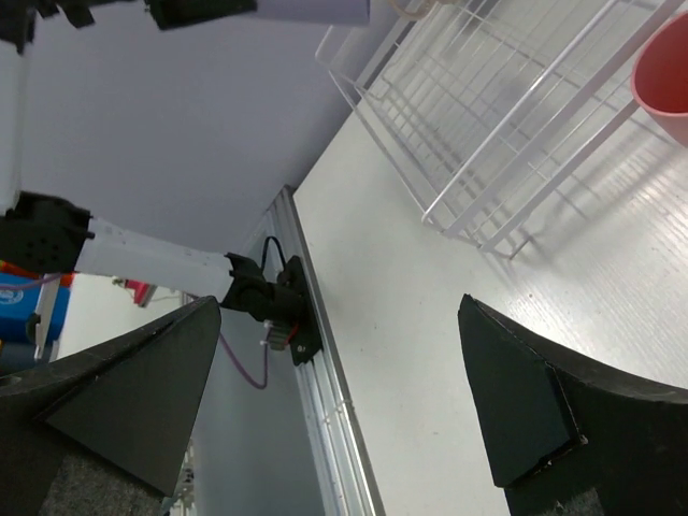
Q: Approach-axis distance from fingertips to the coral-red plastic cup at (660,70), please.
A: Around 20.4cm
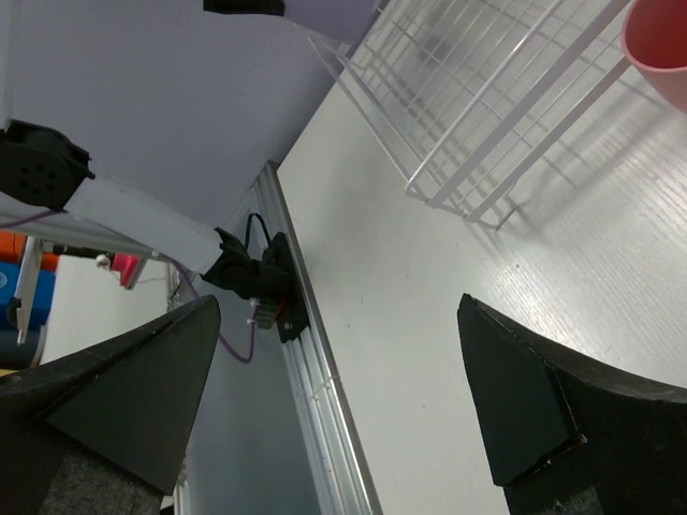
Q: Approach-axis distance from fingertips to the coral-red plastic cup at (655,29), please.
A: Around 21.1cm
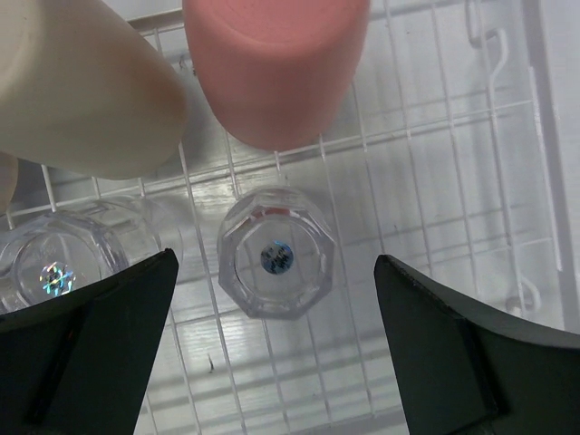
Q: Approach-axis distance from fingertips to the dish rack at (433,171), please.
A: Around 11.0cm
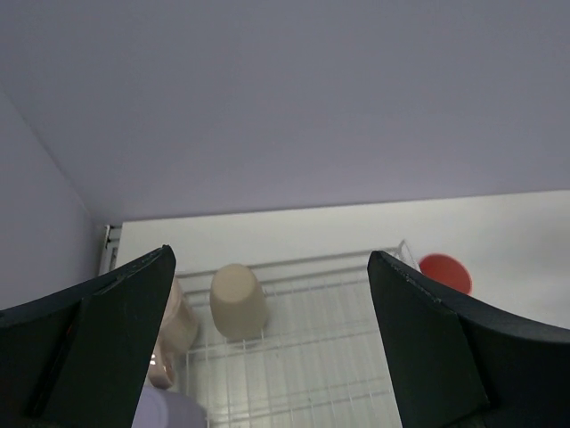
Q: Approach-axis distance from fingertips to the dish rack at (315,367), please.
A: Around 7.3cm
